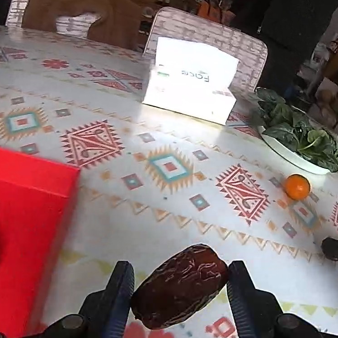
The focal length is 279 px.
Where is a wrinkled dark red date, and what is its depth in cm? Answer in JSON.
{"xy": [179, 285], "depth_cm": 10.4}
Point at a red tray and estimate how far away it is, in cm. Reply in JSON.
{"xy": [15, 180], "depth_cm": 21.0}
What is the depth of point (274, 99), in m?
0.491
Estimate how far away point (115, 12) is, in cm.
72.2
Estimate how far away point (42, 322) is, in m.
0.147
